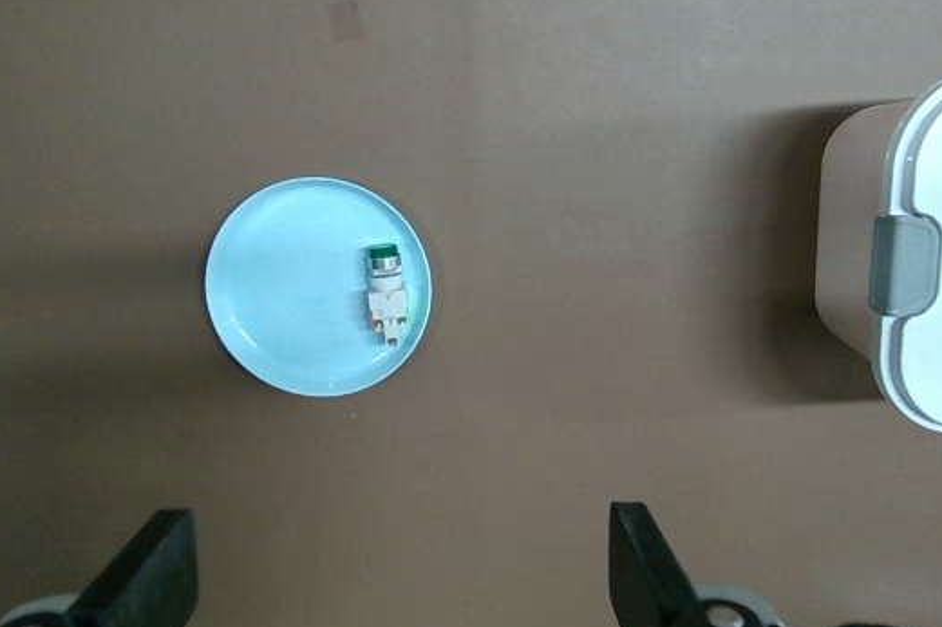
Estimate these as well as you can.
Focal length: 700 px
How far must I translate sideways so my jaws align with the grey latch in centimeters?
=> 29.4 cm to the right
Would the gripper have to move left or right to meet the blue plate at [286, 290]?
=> Left
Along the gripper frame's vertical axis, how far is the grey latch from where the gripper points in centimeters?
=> 4.9 cm up
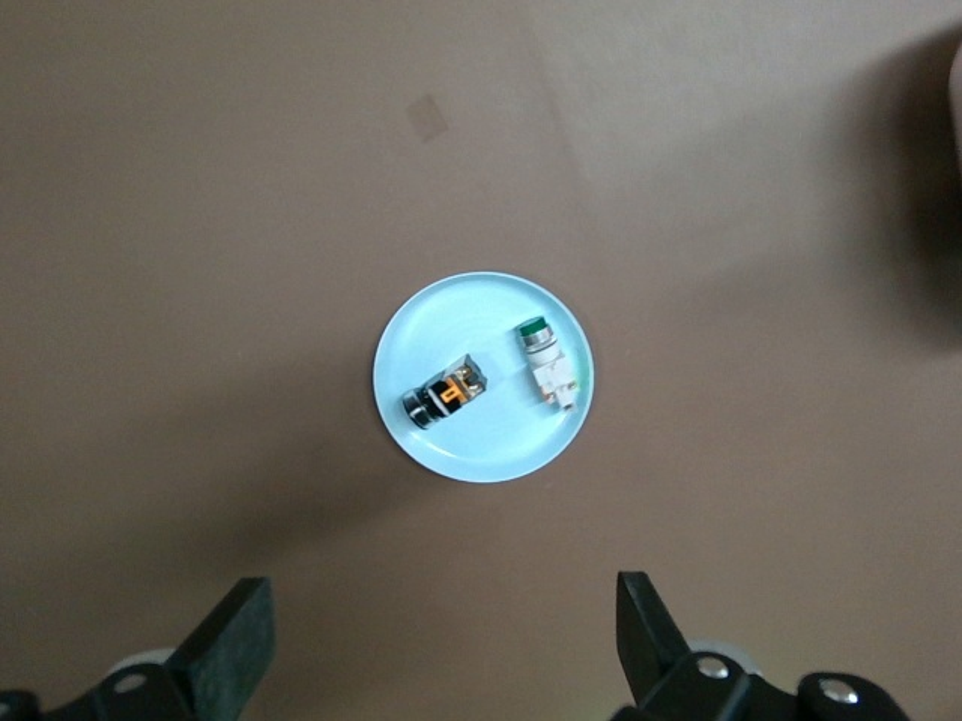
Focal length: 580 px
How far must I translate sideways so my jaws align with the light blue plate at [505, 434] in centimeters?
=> 2.7 cm to the right
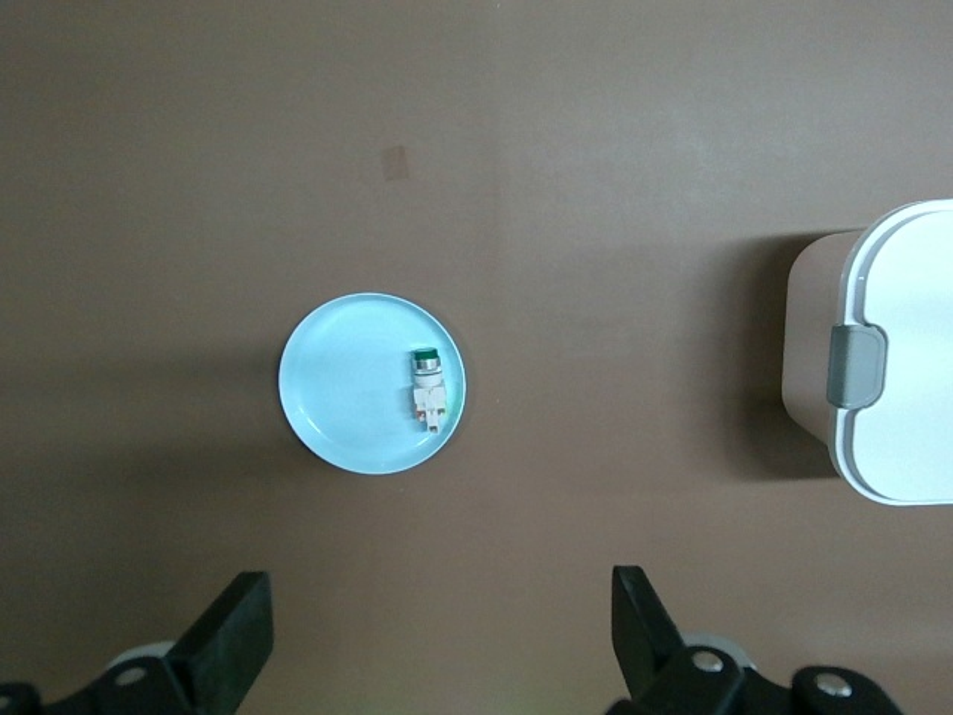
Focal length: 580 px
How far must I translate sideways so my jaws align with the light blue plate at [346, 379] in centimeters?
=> 12.6 cm to the left
